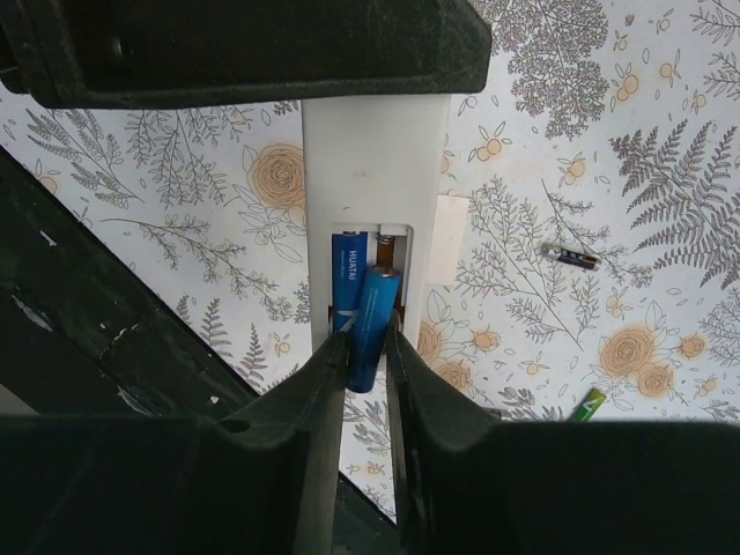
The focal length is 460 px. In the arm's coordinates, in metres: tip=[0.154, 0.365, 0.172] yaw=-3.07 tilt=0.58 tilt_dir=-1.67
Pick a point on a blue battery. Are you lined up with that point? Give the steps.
Blue battery: pixel (382, 280)
Spot straight below the gripper: (366, 341)
Gap right in the image ≈ 0.004 m
Gap up in the image ≈ 0.024 m
Image right, in the arm's axes = (cos(yaw), sin(yaw)) = (cos(-3.07), sin(-3.07)) = (-0.997, -0.072)
Image up, in the arm's axes = (-sin(yaw), cos(yaw)) = (0.072, -0.997)
Move = gap right × image right + gap up × image up = 0.004 × (-0.997, -0.072) + 0.024 × (0.072, -0.997) = (-0.002, -0.024) m
Target = tip + move = (0.154, 0.365) + (-0.002, -0.024) = (0.152, 0.341) m
Distance to move = √((-0.002)² + (-0.024)²) = 0.024 m
Lined up (within 0.02 m)? 0.024 ≥ 0.02, so no
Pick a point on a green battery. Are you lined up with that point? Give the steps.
Green battery: pixel (594, 399)
Spot straight below the gripper: (366, 341)
Gap right in the image ≈ 0.195 m
Gap up in the image ≈ -0.128 m
Image right, in the arm's axes = (cos(yaw), sin(yaw)) = (cos(-3.07), sin(-3.07)) = (-0.997, -0.072)
Image up, in the arm's axes = (-sin(yaw), cos(yaw)) = (0.072, -0.997)
Move = gap right × image right + gap up × image up = 0.195 × (-0.997, -0.072) + (-0.128) × (0.072, -0.997) = (-0.204, 0.114) m
Target = tip + move = (0.154, 0.365) + (-0.204, 0.114) = (-0.050, 0.479) m
Distance to move = √((-0.204)² + 0.114²) = 0.234 m
Lined up (within 0.02 m)? 0.234 ≥ 0.02, so no
